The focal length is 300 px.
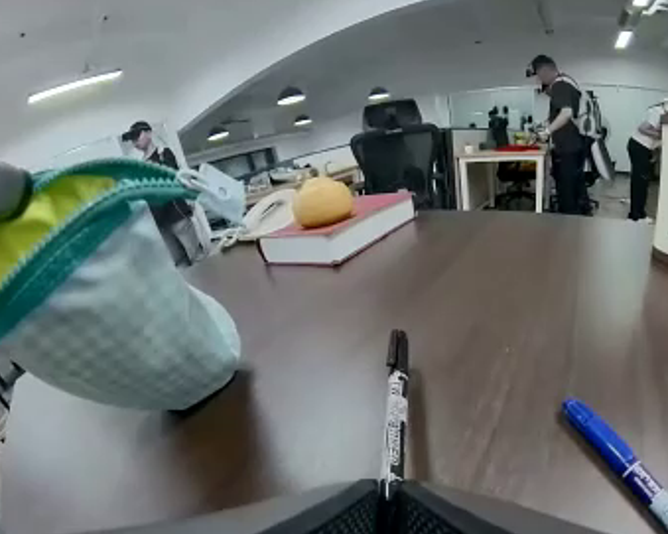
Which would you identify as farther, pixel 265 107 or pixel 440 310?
pixel 265 107

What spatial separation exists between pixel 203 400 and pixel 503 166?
4.006 metres

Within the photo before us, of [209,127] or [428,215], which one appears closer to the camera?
[428,215]

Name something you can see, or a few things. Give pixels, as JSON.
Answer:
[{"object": "black pen", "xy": [397, 410]}, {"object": "pouch", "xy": [91, 312]}]

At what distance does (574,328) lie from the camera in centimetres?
17.7

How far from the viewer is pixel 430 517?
2.55 inches

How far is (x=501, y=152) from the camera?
239.7 centimetres

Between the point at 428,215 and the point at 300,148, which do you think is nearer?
the point at 428,215

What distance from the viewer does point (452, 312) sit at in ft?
0.798

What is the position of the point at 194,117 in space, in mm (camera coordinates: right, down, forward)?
(-2178, -2346, 4486)

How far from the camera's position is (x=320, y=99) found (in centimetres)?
549.3

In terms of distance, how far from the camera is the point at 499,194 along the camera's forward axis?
3591 millimetres

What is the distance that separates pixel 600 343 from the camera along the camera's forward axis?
0.501ft

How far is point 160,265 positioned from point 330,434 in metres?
0.138

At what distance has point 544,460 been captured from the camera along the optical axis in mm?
98

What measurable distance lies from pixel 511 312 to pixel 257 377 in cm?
22.2

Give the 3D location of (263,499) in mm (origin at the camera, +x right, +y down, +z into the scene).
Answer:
(-43, 118, 126)

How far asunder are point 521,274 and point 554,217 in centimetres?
27.0
